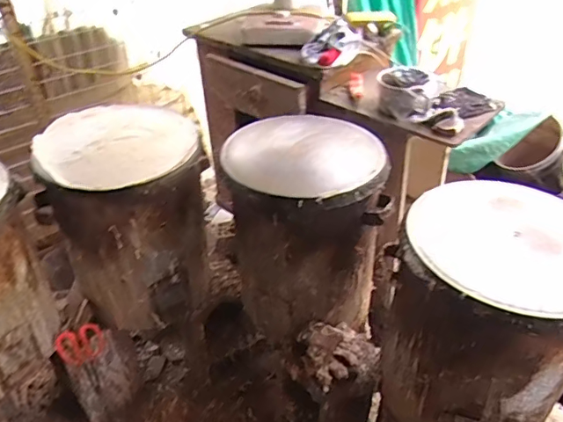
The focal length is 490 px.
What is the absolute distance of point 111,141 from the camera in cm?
112.5

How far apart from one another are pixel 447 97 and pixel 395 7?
81.2 centimetres

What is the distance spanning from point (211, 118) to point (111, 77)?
41.8cm

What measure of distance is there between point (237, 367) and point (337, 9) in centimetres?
151.8

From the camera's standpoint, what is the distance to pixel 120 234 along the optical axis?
110.7 cm

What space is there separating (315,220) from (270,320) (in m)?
0.370

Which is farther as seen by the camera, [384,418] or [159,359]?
[159,359]

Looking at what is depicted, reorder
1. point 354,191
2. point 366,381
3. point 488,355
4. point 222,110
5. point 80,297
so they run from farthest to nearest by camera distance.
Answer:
point 222,110, point 80,297, point 366,381, point 354,191, point 488,355

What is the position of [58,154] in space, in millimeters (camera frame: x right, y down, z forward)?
(-494, -126, 1090)

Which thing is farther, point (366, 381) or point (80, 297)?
point (80, 297)

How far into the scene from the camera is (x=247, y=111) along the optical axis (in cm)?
149.0

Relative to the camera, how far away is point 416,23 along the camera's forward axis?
6.953ft

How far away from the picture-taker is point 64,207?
42.26 inches

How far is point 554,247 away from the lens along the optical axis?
2.871ft

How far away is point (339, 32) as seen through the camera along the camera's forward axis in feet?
4.298

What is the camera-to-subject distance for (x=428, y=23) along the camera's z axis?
2.174 meters

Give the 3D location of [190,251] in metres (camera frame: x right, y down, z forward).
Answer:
(-0.235, 0.106, 1.268)

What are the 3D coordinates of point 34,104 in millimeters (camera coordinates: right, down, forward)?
(-808, -350, 1610)

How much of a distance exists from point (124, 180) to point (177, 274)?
0.307 metres

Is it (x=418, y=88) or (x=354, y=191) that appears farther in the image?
(x=418, y=88)

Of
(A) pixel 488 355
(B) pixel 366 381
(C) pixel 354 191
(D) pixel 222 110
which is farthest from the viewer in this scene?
(D) pixel 222 110

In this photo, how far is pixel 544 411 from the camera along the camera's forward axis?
986 millimetres

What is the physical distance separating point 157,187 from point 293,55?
559 mm
